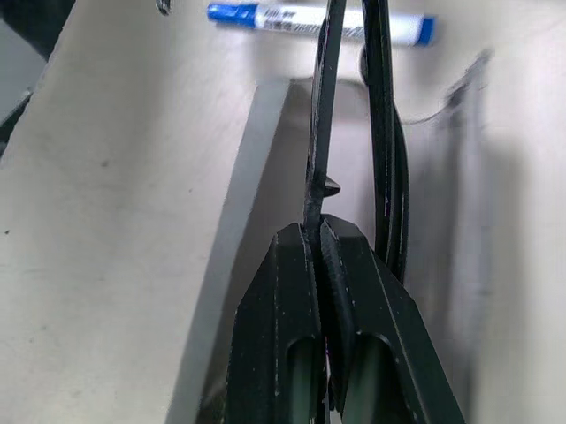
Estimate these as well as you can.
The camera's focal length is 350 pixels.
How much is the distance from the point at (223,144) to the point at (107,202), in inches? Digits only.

2.8

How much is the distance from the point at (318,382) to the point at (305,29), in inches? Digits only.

7.4

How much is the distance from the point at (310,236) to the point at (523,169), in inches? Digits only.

4.9

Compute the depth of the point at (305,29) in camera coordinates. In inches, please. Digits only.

7.6

